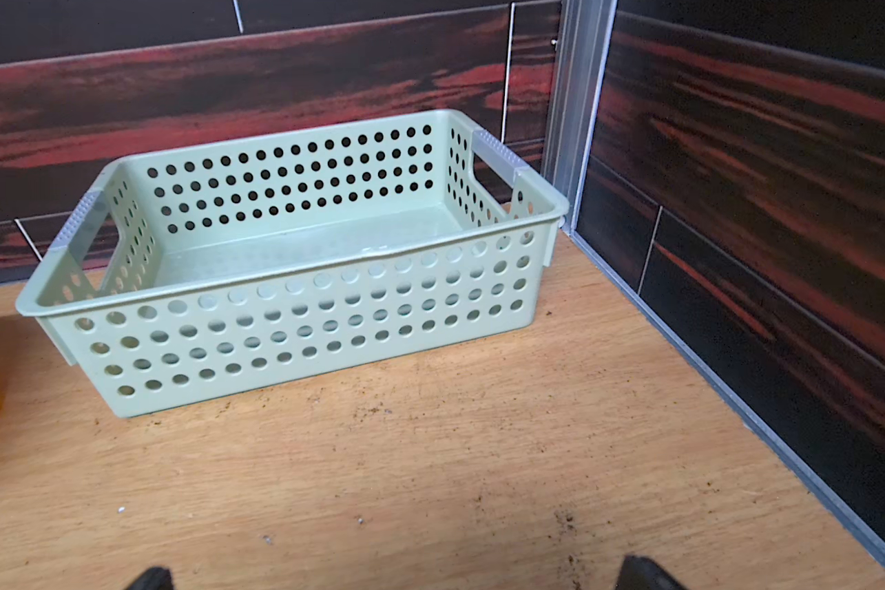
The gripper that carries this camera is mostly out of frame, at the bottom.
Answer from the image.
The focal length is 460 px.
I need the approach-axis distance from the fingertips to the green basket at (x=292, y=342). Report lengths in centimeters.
Approximately 18.0 centimeters.
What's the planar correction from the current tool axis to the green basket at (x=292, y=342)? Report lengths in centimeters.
It's 6.0 centimeters left and 4.6 centimeters down.
